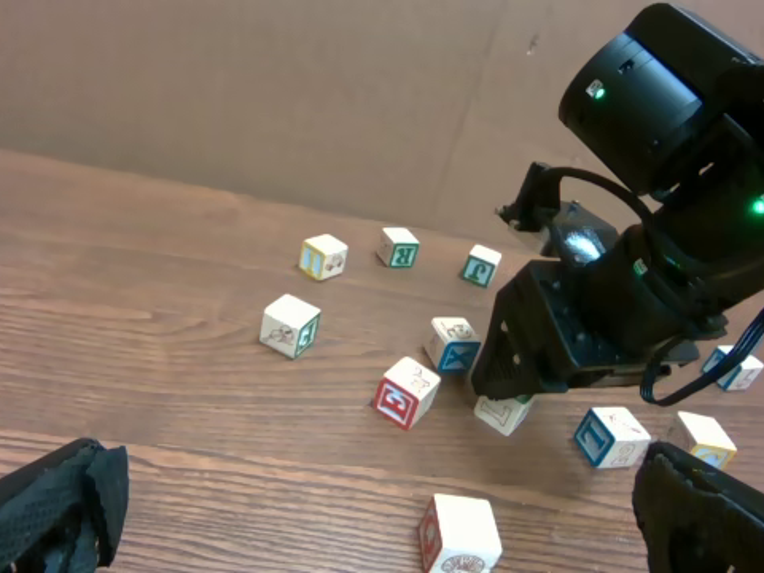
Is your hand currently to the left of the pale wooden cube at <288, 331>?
nope
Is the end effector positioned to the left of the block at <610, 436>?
yep
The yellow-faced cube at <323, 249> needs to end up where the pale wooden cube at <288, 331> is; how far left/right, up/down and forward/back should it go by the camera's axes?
left: 1.7 cm; down: 6.5 cm; back: 10.0 cm
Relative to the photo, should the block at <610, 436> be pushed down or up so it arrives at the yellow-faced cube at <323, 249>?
up
